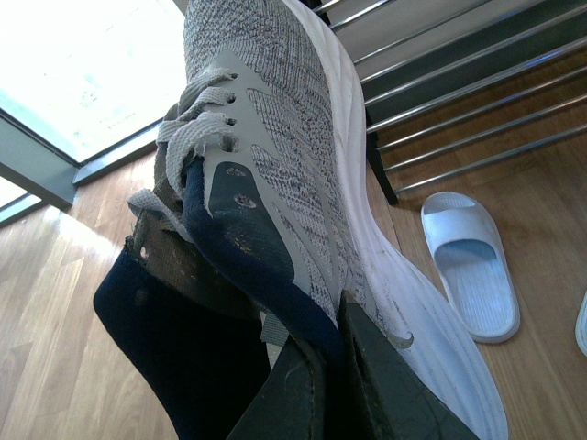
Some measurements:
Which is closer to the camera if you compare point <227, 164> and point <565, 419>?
point <227, 164>
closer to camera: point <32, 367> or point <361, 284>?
point <361, 284>
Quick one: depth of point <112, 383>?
roughly 78.8 centimeters
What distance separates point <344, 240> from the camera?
roughly 11.8 centimeters
